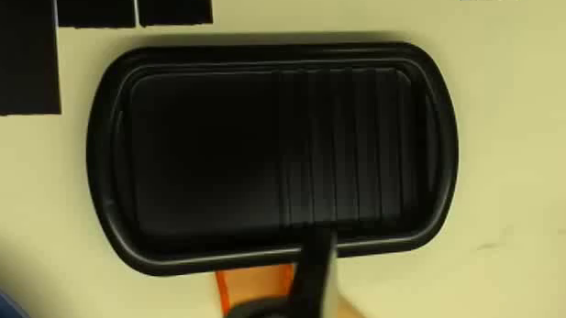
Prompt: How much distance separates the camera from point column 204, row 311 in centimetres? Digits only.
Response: 50.6

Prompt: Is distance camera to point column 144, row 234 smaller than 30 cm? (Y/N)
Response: N

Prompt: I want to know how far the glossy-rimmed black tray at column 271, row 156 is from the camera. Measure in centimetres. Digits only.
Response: 49.5

